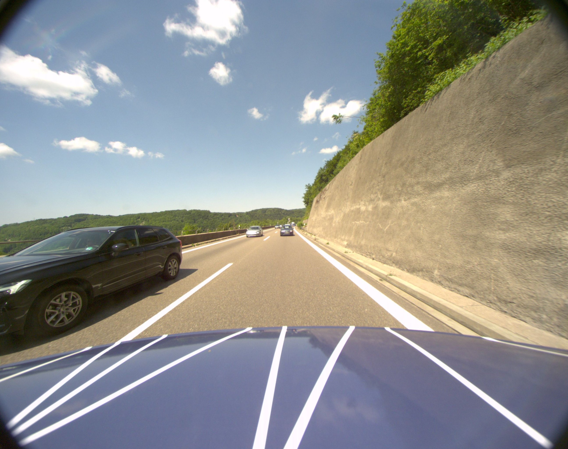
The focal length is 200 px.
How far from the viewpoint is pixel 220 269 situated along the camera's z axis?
25.4 feet

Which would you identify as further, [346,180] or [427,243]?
[346,180]

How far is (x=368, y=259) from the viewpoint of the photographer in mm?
7603

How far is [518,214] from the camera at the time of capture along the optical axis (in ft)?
9.83

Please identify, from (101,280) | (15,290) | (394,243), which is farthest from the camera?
(394,243)

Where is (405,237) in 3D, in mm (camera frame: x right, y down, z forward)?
(3392, 303, 5643)

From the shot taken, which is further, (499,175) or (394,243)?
(394,243)

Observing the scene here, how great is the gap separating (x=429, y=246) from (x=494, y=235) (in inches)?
56.4

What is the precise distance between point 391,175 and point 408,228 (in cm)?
259

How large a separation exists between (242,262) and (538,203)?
841 centimetres

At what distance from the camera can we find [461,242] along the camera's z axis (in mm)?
3837

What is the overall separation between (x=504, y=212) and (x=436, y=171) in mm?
2091

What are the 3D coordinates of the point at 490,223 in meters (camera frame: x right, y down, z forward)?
(3.49, -0.06, 3.39)

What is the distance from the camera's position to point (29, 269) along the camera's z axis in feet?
10.7

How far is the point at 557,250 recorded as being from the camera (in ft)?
8.09

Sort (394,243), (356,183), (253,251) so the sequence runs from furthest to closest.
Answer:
(253,251)
(356,183)
(394,243)

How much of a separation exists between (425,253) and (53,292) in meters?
6.91

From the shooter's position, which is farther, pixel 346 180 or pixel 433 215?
pixel 346 180

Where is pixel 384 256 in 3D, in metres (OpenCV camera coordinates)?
(3.22, 0.98, 6.48)

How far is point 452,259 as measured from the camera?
3.93 m

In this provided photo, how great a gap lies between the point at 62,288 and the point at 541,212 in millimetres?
6937

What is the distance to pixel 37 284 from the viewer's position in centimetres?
280

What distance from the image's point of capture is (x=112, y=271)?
395 centimetres
